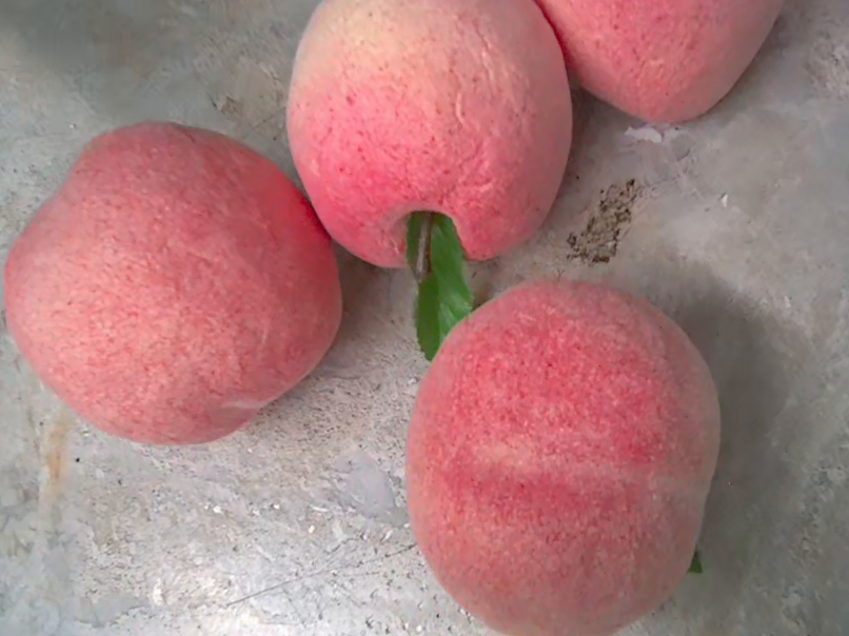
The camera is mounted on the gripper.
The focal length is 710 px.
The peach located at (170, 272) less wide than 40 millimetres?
no
